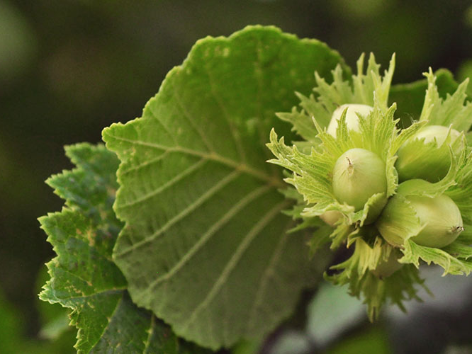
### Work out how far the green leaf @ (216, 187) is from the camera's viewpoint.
Around 24.1 cm.

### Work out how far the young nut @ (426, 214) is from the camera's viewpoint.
Around 19.6 cm.

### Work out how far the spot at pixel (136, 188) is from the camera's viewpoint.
Around 22.2 cm.

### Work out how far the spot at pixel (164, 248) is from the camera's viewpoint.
Around 23.0 cm.

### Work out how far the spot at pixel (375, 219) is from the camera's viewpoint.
Around 20.4 cm.

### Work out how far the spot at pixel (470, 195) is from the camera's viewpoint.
Around 20.2 cm.

